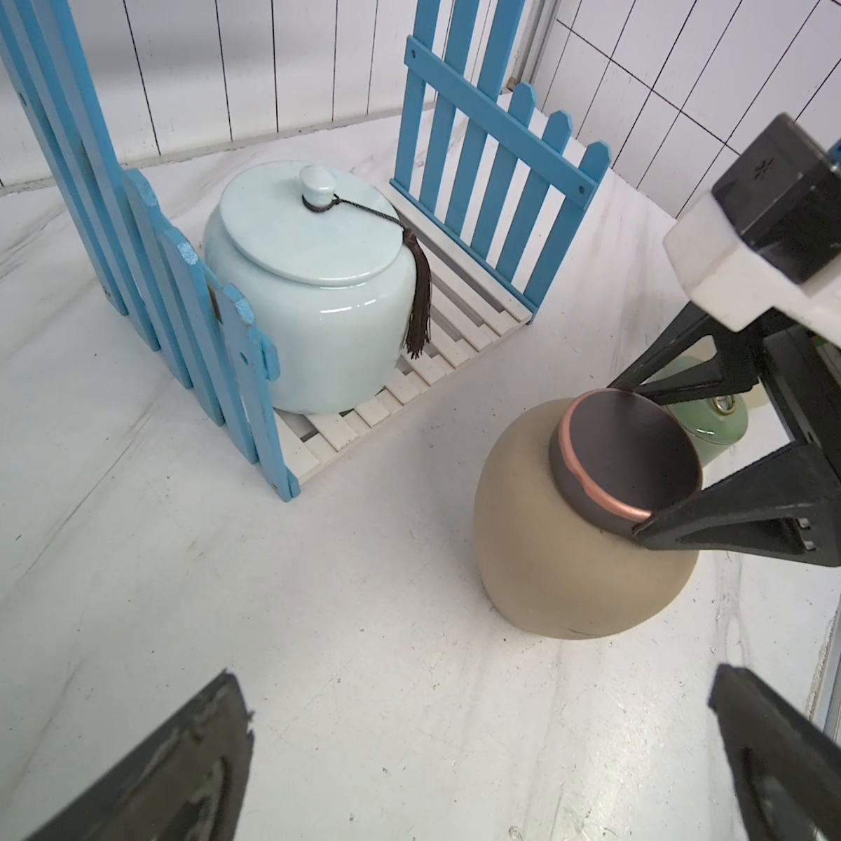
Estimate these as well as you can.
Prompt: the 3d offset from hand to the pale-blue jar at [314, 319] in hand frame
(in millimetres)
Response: The move is 84 millimeters to the left, 20 millimeters up and 186 millimeters forward.

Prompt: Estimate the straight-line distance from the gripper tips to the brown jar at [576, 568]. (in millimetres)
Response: Estimated at 127 millimeters.

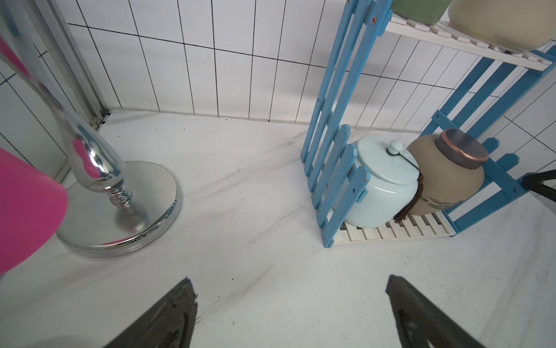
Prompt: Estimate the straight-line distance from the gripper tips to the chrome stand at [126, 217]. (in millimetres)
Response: Estimated at 279 millimeters.

